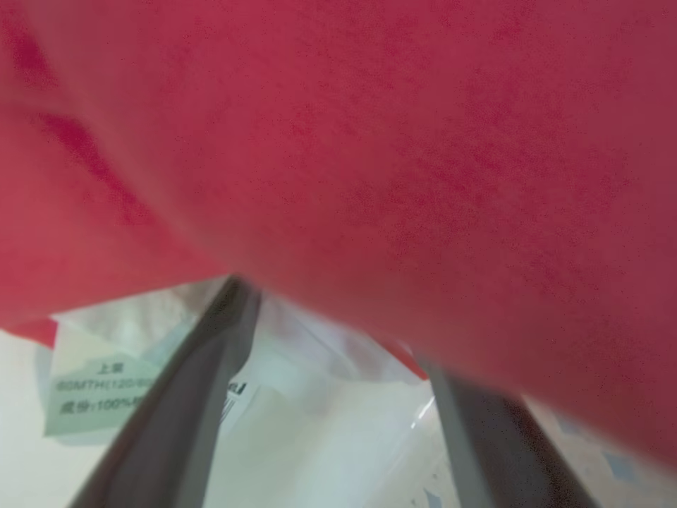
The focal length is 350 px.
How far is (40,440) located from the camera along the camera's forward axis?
131mm

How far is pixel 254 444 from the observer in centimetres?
14.3

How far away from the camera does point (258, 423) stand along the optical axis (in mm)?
141

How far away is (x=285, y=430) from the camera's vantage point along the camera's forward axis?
0.474ft

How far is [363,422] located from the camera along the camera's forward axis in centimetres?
15.1

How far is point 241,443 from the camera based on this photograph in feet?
0.47

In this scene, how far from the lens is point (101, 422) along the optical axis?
12.4 cm

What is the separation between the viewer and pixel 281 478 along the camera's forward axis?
149 mm
